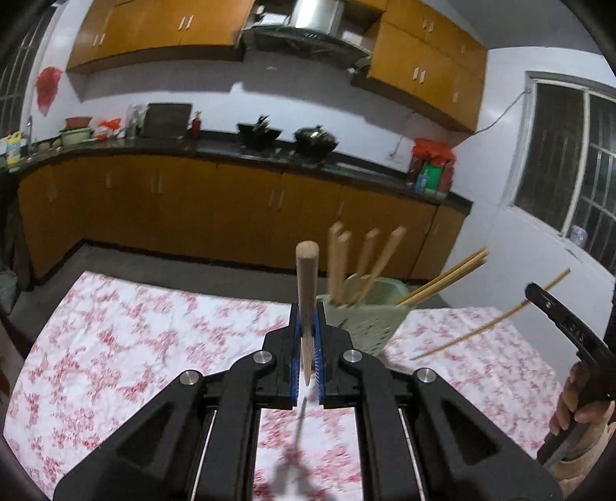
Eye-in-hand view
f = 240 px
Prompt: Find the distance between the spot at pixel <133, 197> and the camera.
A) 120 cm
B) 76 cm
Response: A) 120 cm

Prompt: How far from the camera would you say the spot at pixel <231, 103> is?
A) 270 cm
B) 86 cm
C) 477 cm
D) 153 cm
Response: D) 153 cm

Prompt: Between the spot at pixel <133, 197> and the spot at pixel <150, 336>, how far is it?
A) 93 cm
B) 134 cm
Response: B) 134 cm

